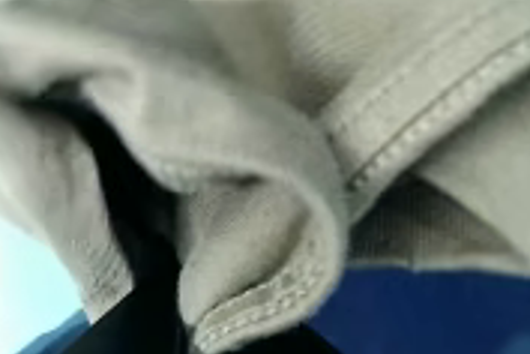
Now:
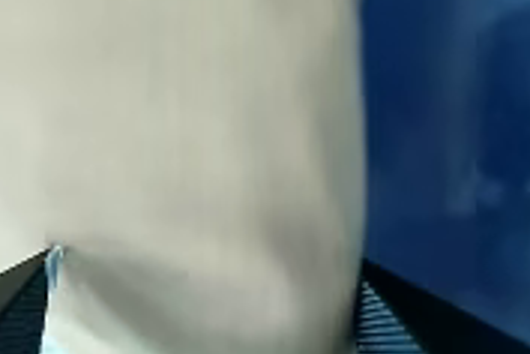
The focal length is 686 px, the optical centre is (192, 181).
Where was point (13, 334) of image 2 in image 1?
on the gripper
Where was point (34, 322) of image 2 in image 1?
on the gripper
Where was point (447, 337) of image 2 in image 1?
on the gripper
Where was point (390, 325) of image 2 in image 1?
on the gripper
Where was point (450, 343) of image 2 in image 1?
on the gripper
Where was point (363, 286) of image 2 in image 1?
on the gripper
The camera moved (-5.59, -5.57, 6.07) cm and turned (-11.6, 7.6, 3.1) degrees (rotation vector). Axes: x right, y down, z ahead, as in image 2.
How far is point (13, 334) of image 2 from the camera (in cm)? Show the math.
Match in image 1: it moves with the camera, so can't triangulate
Depth ≈ 16.0 cm
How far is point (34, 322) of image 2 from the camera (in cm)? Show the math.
Match in image 1: it moves with the camera, so can't triangulate
Depth ≈ 17.3 cm
